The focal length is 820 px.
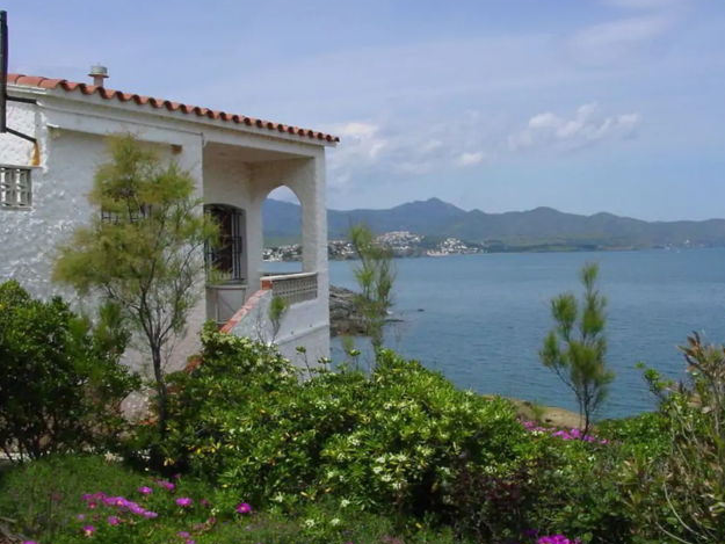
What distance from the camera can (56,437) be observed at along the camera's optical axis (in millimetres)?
8227

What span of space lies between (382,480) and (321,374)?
2.47 meters

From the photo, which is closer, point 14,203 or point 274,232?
point 14,203

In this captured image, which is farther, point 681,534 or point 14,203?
point 14,203

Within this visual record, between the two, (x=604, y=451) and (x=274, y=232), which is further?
(x=274, y=232)

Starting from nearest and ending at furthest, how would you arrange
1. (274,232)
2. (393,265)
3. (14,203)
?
(14,203) < (393,265) < (274,232)

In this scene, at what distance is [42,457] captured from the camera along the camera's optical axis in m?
7.95

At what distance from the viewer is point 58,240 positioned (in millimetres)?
10002

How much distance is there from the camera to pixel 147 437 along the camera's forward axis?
335 inches

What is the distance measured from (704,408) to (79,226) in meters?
7.49

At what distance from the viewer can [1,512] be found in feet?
21.1

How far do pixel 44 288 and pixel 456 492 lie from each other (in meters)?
5.90

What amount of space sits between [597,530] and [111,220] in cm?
683

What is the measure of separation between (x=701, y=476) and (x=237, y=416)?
4467 mm

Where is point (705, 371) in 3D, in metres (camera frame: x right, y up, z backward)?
(2.32, -0.67, -5.51)

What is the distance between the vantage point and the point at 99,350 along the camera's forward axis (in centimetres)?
835

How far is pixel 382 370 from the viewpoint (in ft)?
28.4

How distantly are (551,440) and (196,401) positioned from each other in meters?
3.95

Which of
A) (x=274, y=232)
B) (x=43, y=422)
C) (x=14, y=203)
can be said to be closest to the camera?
(x=43, y=422)

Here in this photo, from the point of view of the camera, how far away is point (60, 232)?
1008 centimetres

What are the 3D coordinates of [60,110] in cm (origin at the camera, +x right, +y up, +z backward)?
(-364, 195, -992)

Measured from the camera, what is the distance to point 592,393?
33.2 feet

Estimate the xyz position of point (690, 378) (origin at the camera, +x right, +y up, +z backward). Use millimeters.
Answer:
(2772, -901, -6884)
